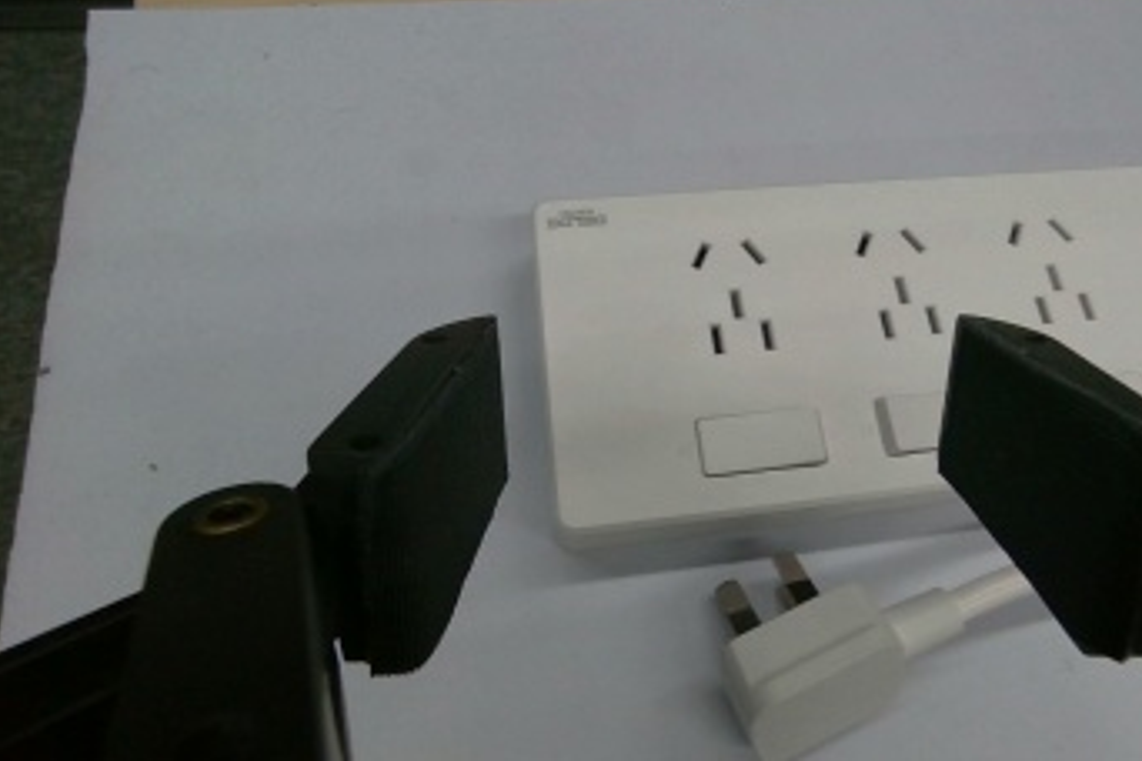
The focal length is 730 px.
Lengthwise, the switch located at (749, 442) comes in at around 2.8 centimetres.
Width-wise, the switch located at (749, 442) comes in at 1.2 centimetres.
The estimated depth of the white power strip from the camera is 17.9 centimetres.
